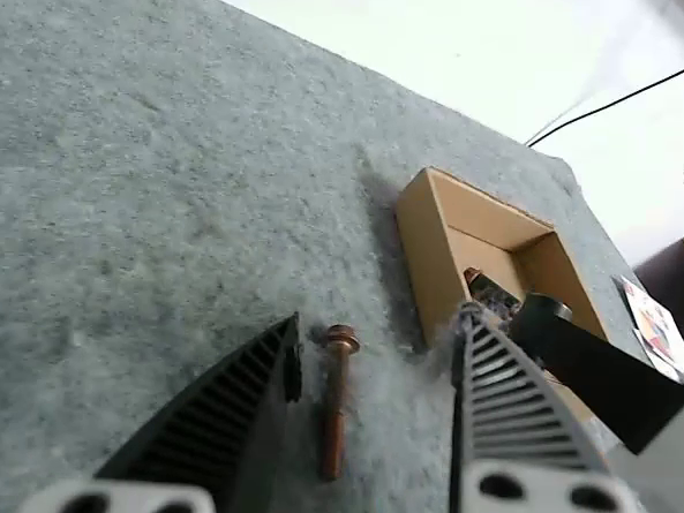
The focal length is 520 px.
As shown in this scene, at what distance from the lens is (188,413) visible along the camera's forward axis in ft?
0.307

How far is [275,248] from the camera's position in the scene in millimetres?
284

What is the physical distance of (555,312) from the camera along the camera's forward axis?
0.191 meters

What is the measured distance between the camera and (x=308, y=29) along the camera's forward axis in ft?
1.547

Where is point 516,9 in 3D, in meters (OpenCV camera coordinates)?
(0.173, -0.246, 0.525)

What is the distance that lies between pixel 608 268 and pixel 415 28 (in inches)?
13.30

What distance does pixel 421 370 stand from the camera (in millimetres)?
295

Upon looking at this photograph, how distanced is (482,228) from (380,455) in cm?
23.5

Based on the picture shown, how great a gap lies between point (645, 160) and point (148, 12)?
76.9 centimetres

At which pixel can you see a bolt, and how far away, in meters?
(335, 400), 0.240 meters

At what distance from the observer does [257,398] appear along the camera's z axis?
0.103 meters

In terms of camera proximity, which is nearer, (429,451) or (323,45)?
(429,451)

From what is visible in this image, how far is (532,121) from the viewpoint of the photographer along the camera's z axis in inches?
26.48

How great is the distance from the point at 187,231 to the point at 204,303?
42mm

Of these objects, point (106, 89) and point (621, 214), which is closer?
point (106, 89)

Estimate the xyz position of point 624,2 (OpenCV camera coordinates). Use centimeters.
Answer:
(30.0, -26.9, 56.0)

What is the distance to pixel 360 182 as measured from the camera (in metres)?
0.381

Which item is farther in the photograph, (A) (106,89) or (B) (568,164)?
(B) (568,164)
